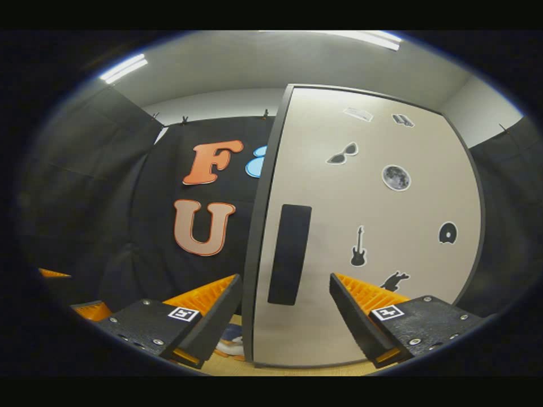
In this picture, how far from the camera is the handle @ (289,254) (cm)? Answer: 18.1 centimetres.
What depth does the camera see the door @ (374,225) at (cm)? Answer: 19.4 centimetres.
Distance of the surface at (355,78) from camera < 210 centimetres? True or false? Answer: True.
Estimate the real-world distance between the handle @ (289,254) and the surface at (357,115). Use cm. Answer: 28.7 centimetres.
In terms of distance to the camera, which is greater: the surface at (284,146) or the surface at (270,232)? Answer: The surface at (284,146).
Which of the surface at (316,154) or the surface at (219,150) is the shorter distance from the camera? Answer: The surface at (316,154).
